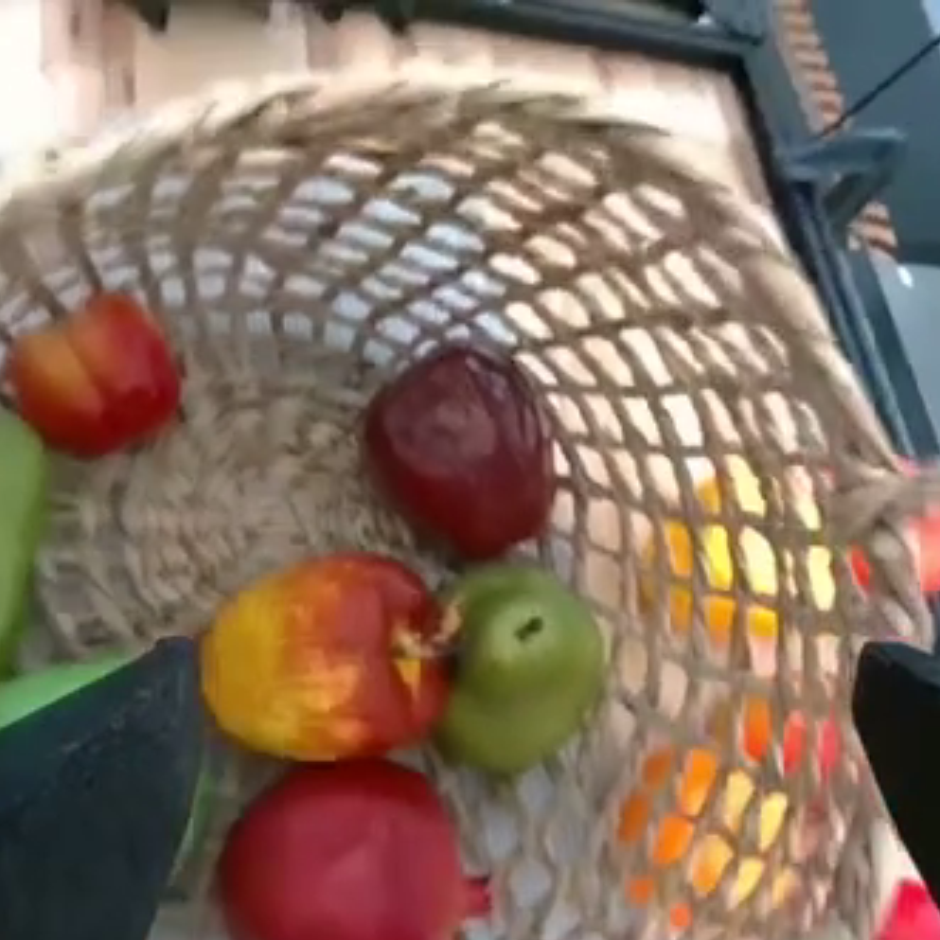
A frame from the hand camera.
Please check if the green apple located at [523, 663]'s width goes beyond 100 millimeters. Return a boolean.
False
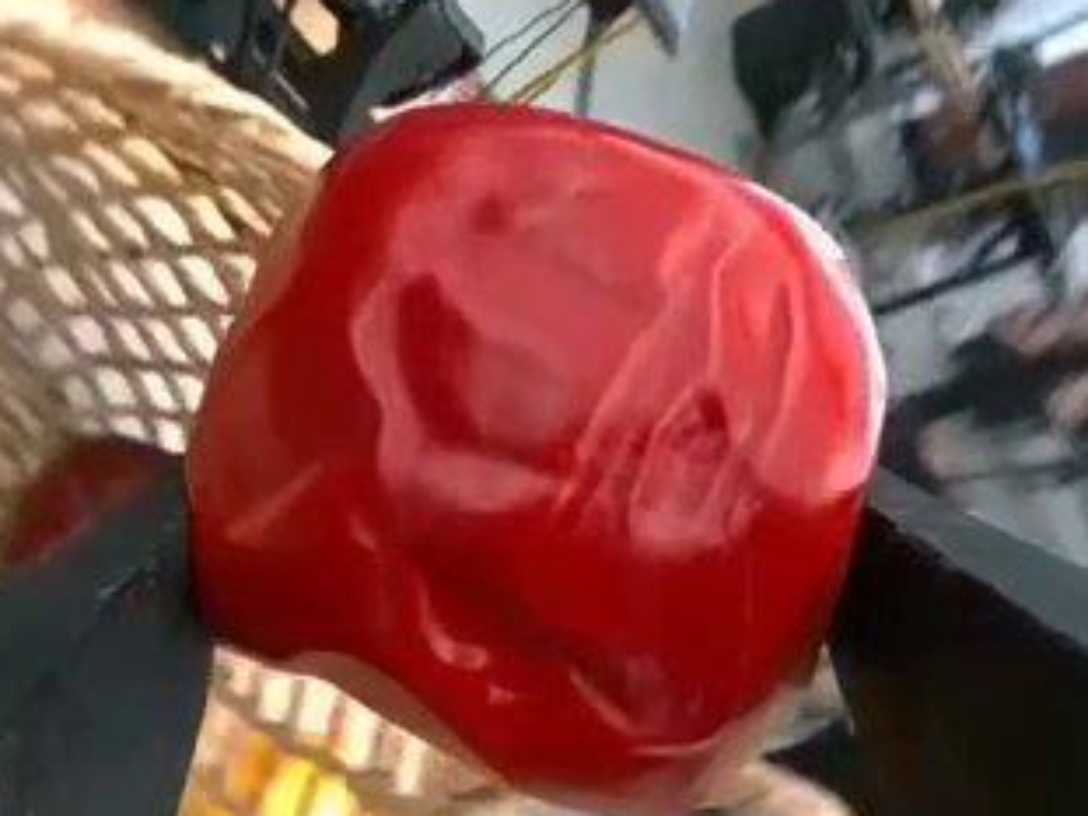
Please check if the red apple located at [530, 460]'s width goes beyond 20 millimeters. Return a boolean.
True
